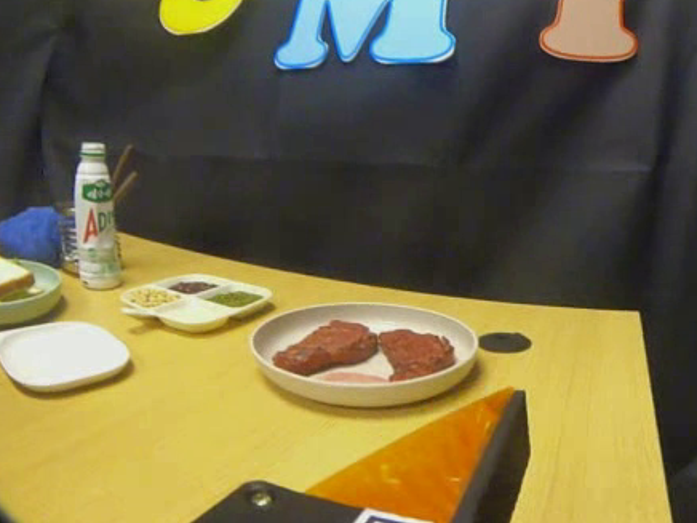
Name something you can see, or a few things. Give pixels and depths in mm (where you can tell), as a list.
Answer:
- flat white square dish (59, 355)
- white divided tray (197, 303): 612 mm
- small green-rimmed bowl (0, 307)
- round white plate (365, 354): 492 mm

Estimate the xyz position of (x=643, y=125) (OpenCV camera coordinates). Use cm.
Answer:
(42.9, -23.4, 66.2)

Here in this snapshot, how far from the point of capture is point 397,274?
2.886ft

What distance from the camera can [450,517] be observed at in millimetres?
90

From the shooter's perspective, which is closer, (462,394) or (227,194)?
(462,394)

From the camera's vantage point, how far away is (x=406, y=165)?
0.834 metres

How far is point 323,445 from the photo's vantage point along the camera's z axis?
0.351 metres

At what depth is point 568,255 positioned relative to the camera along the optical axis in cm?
74.8

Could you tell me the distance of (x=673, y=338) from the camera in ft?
2.262

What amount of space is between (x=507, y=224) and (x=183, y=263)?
546 mm

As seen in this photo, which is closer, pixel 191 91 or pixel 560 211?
pixel 560 211

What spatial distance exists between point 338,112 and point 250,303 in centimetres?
43.3

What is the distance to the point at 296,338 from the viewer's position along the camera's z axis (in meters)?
0.531

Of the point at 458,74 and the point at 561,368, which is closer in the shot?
the point at 561,368

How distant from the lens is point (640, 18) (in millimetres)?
634

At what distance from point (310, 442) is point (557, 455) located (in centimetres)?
16.8

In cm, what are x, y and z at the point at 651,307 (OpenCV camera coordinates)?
(45.2, 9.3, 70.2)

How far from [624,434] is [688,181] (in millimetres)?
531
